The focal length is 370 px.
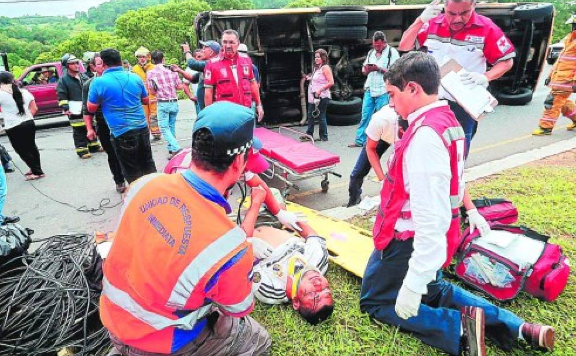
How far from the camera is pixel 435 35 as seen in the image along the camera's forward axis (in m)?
3.47

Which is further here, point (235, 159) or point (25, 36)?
point (25, 36)

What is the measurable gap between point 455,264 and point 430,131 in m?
1.68

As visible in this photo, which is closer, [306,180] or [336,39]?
[306,180]

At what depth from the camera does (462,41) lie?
11.0ft

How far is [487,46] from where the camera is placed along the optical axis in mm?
3348

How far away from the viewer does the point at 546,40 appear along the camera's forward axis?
29.7 ft

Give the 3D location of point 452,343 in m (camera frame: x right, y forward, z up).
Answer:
(0.96, 2.17, -0.97)

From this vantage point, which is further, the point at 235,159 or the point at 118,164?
the point at 118,164

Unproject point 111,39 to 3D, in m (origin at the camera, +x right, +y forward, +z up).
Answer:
(-16.40, 34.55, 12.89)

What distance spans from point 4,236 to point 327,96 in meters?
5.61

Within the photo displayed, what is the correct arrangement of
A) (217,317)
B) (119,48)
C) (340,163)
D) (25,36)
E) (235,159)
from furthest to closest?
(25,36) > (119,48) > (340,163) > (217,317) > (235,159)

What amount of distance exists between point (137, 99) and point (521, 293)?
172 inches

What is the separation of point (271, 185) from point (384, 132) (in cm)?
234

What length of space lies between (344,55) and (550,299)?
7270 millimetres

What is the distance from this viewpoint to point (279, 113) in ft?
27.7

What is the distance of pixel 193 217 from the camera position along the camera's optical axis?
4.97 ft

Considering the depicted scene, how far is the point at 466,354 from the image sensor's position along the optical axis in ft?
7.15

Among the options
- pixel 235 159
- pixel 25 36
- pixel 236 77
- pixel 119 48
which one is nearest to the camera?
pixel 235 159

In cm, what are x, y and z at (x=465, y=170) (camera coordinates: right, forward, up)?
(256, 526, 11)

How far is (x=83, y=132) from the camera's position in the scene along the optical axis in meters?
6.85

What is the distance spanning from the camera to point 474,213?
110 inches

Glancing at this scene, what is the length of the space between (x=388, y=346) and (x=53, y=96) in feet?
34.6
